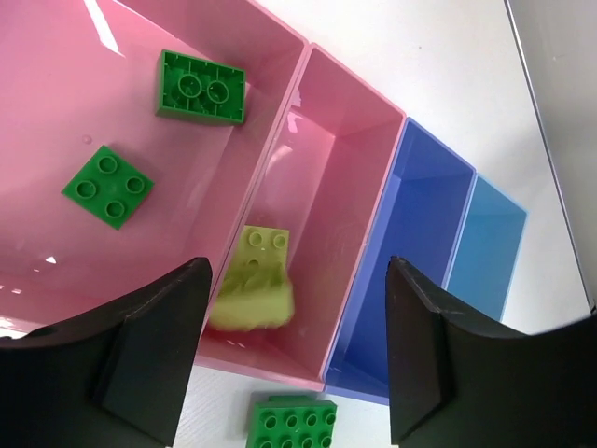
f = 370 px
measured distance the blurred yellow-green brick at pixel x=254, y=281 to the large pink tray at pixel x=57, y=252 - 10.5cm.
the large pink tray at pixel x=57, y=252 depth (from camera) - 19.1cm.
depth order the smaller pink tray at pixel x=344, y=169 vs the light blue tray at pixel x=490, y=242 - farther - The light blue tray.
how much farther the dark blue tray at pixel x=423, y=215 is than the blurred yellow-green brick at pixel x=254, y=281 - 7.7cm.
camera range to the point at x=120, y=257 - 20.6cm.
camera-to-point at x=354, y=260 distance - 20.7cm.
